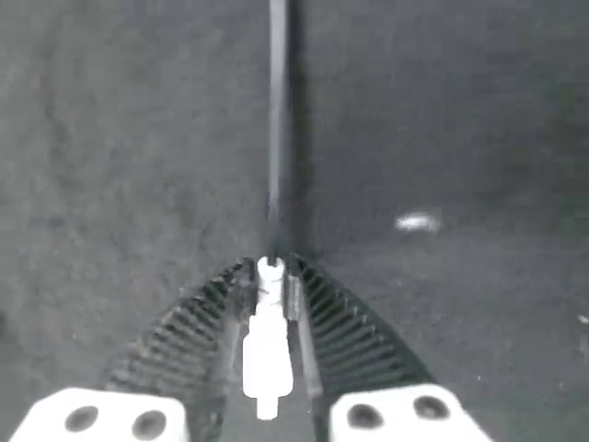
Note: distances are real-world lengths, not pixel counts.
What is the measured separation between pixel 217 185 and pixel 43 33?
0.056m

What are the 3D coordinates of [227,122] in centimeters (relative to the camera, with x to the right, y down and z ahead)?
(-1.6, -2.4, 11.0)

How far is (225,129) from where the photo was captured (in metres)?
0.110

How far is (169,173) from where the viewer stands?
11.8cm

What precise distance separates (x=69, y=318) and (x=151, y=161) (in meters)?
0.071

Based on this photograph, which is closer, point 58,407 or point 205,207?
point 58,407

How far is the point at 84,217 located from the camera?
12.7cm

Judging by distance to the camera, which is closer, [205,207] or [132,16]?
[132,16]

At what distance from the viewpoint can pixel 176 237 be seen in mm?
128

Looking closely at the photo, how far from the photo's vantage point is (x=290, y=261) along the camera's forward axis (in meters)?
0.122

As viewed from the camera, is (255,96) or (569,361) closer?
(255,96)

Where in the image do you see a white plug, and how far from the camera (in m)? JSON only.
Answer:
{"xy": [265, 346], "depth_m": 0.123}

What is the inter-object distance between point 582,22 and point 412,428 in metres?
0.094

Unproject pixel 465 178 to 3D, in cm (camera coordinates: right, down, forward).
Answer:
(4.7, -1.0, 11.2)

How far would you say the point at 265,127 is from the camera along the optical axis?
0.110 meters

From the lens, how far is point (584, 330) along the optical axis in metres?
0.133

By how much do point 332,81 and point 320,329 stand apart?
0.060 metres

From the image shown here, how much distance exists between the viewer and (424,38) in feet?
0.319
